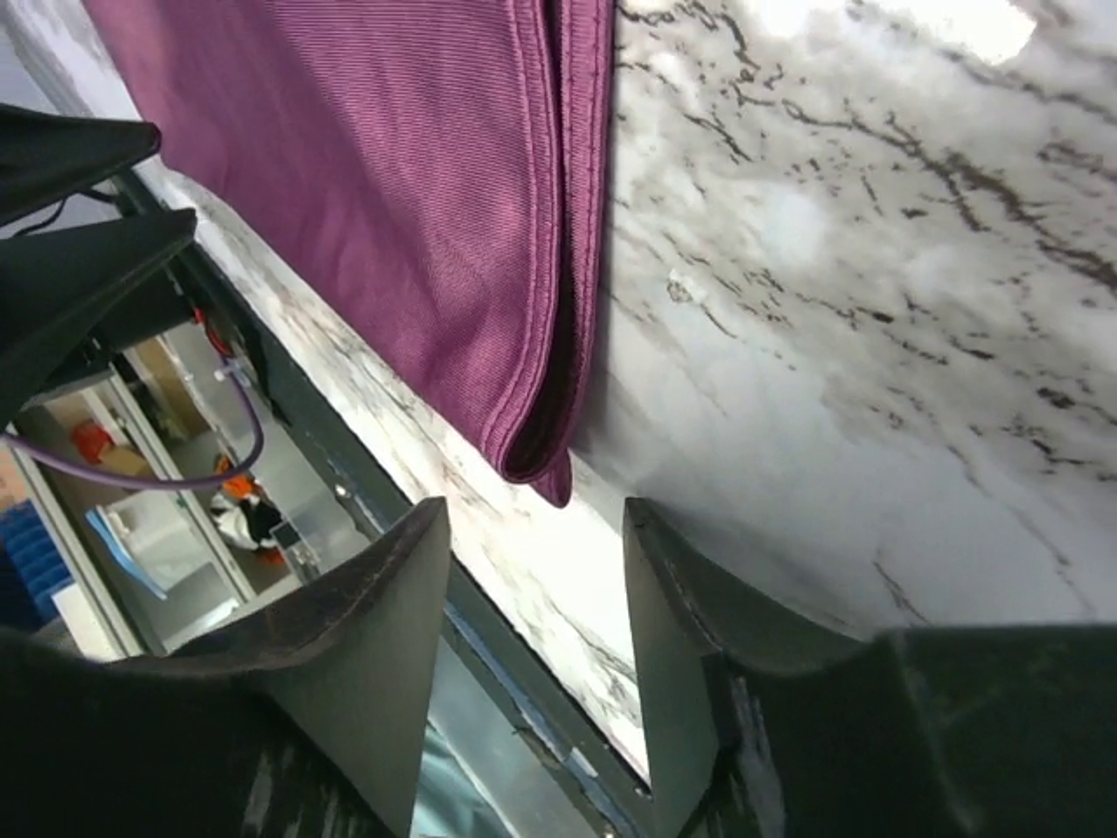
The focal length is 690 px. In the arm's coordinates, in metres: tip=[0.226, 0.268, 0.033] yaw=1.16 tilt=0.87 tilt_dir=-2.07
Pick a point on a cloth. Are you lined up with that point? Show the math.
Cloth: at (409, 147)
Where the gripper would land if lowered vertically: (555, 499)
Error right in the image ≈ -0.045 m
Error up in the image ≈ 0.063 m
Image right, in the arm's axes = (cos(yaw), sin(yaw)) = (cos(1.16), sin(1.16)) = (0.399, 0.917)
Image up, in the arm's axes = (-sin(yaw), cos(yaw)) = (-0.917, 0.399)
Move = error right × image right + error up × image up = -0.045 × (0.399, 0.917) + 0.063 × (-0.917, 0.399) = (-0.076, -0.016) m
Goal = tip + move = (0.226, 0.268) + (-0.076, -0.016) = (0.150, 0.252) m
Length of the move = √((-0.076)² + (-0.016)²) = 0.078 m
Lined up (within 0.02 m)? 0.078 ≥ 0.02, so no
